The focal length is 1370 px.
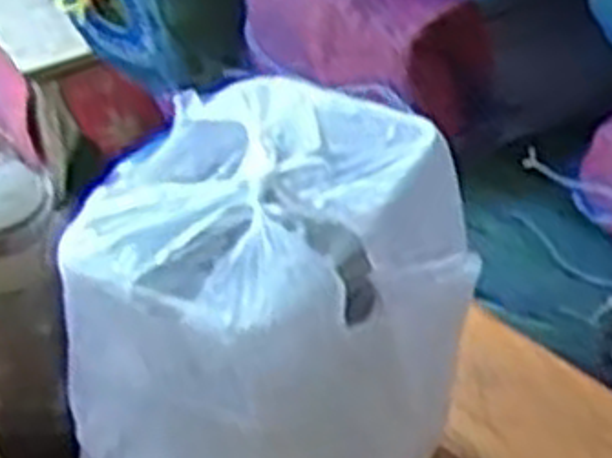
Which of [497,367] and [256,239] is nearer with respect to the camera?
[256,239]

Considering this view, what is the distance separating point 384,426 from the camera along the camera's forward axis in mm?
616

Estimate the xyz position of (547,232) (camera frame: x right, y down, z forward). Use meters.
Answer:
(0.208, 0.003, 1.186)

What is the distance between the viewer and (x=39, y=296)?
2.115ft

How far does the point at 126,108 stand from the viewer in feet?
5.717

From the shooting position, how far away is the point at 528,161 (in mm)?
1136

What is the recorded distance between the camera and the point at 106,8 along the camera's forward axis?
143.3cm

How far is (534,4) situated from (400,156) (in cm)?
55.4

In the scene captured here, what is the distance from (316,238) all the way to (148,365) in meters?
0.091

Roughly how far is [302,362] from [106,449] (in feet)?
0.401

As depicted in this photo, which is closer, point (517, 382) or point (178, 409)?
point (178, 409)

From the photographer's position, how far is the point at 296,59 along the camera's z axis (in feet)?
4.227

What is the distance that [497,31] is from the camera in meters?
1.139

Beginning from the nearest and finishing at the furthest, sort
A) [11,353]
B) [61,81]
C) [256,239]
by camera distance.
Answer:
[256,239] → [11,353] → [61,81]

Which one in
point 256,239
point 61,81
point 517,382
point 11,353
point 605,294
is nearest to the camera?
point 256,239

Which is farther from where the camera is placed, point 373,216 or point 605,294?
point 605,294

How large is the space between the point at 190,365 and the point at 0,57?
4.145ft

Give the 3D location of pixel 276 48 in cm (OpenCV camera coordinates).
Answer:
(-2.8, -17.1, 129.6)

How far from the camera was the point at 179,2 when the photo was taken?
52.07 inches

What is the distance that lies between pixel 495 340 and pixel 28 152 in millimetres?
1080

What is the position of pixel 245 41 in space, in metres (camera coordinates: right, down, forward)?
(-0.058, -0.181, 1.318)

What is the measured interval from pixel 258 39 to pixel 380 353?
75.2 cm

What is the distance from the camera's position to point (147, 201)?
603 mm
